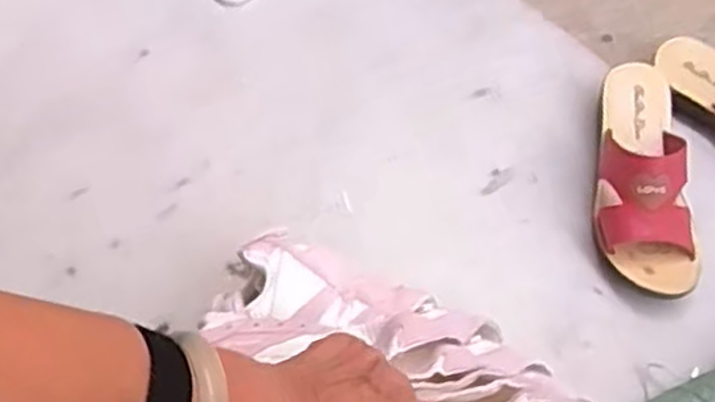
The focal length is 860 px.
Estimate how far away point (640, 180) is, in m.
0.74
